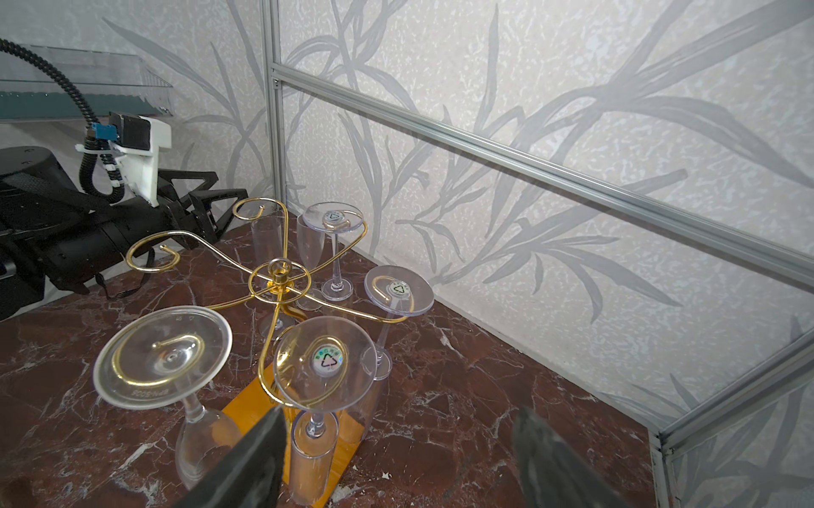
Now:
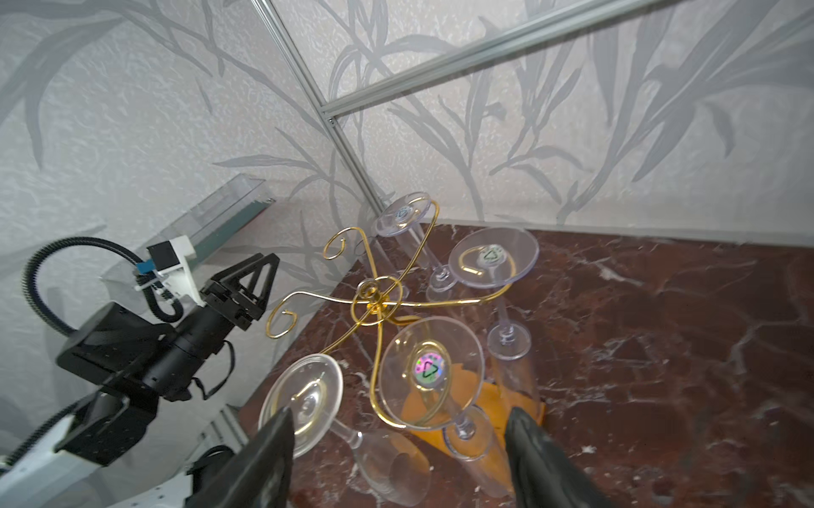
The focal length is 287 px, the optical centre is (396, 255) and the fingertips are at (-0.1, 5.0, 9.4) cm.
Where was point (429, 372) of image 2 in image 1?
[327, 363]
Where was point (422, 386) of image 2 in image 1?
[317, 373]
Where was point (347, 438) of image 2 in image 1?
[189, 409]
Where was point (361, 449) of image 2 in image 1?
[193, 426]
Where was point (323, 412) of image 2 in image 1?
[193, 371]
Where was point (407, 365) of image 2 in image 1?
[306, 351]
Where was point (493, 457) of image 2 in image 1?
[322, 467]
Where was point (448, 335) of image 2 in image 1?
[351, 337]
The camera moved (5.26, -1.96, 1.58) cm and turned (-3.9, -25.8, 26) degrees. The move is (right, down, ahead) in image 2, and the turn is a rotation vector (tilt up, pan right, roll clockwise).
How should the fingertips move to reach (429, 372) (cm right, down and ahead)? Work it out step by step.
Match in image 1: (327, 363)
Lens distortion: small
With the camera's turn undone = (327, 363) rotated by (3.9, 25.8, -26) degrees = (505, 334)
Disparity in x = 505 - 429 = 76 px
Pixels from centre = 505 - 396 = 109 px
Depth = (focal length * move right - pixels from centre * move ahead) / disparity = (287 * 5.26 - 109 * 1.58) / 76 = (1509.62 - 172.22) / 76 = 1337.4 / 76 = 17.6 cm
Right of the camera ≈ 2.0 cm
Down from the camera ≈ 6.7 cm
From the fingertips = (right, down, depth) - fingertips = (2.0, 6.7, 17.6) - (-0.1, 5.0, 9.4) = (2.1, 1.7, 8.2) cm
Between the fingers? no
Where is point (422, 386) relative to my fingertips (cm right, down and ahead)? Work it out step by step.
Match in image 1: (317, 373)
Lens distortion: small
With the camera's turn undone = (317, 373) rotated by (3.9, 25.8, -26) degrees = (500, 346)
Disparity in x = 500 - 422 = 78 px
Pixels from centre = 500 - 396 = 104 px
Depth = (focal length * move right - pixels from centre * move ahead) / disparity = (287 * 5.26 - 104 * 1.58) / 78 = (1509.62 - 164.32) / 78 = 1345.3 / 78 = 17.2 cm
Right of the camera ≈ 1.5 cm
Down from the camera ≈ 7.4 cm
From the fingertips = (right, down, depth) - fingertips = (1.5, 7.4, 17.2) - (-0.1, 5.0, 9.4) = (1.6, 2.4, 7.8) cm
Between the fingers? no
